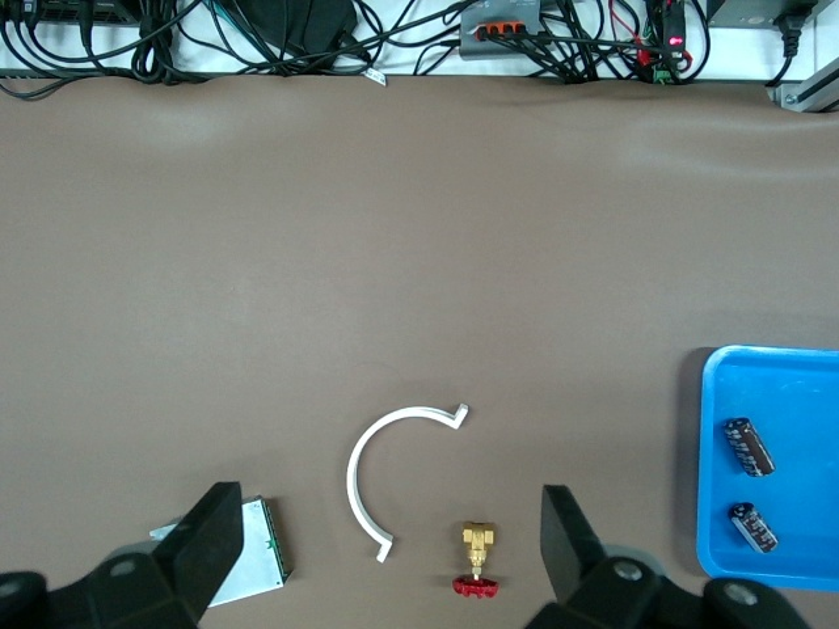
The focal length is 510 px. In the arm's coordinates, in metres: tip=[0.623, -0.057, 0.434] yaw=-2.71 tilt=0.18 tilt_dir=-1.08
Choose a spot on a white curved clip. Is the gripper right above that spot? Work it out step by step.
White curved clip: pixel (414, 412)
Where the gripper would land: (420, 410)
Offset right in the image ~ -0.007 m
Offset up in the image ~ -0.002 m
Image right, in the arm's axes = (cos(yaw), sin(yaw)) = (cos(-2.71), sin(-2.71)) = (-0.908, -0.418)
Image up, in the arm's axes = (-sin(yaw), cos(yaw)) = (0.418, -0.908)
Move = offset right * image right + offset up * image up = -0.007 * (-0.908, -0.418) + (-0.002) * (0.418, -0.908) = (0.006, 0.005) m
Goal = tip + move = (0.623, -0.057) + (0.006, 0.005) = (0.629, -0.052) m
Length of the move = sqrt(0.006**2 + 0.005**2) = 0.008 m
Lined up (within 0.02 m)? 0.008 < 0.02, so yes
